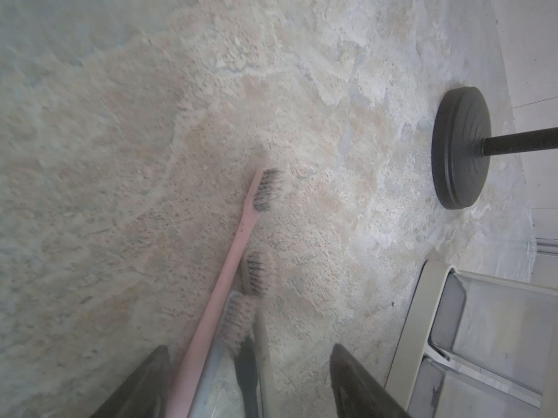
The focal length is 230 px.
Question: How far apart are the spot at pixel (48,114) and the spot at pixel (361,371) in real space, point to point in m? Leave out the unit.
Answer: 0.124

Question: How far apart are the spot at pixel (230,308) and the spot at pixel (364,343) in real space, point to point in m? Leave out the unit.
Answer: 0.125

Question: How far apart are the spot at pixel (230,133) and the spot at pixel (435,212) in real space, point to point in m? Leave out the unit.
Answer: 0.227

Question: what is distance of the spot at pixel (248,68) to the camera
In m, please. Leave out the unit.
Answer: 0.107

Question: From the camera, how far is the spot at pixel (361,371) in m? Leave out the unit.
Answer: 0.079

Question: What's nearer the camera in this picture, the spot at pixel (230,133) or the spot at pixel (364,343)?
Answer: spot at pixel (230,133)

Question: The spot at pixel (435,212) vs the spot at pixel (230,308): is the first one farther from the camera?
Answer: yes

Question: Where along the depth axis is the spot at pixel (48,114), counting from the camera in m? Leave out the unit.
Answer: 0.063

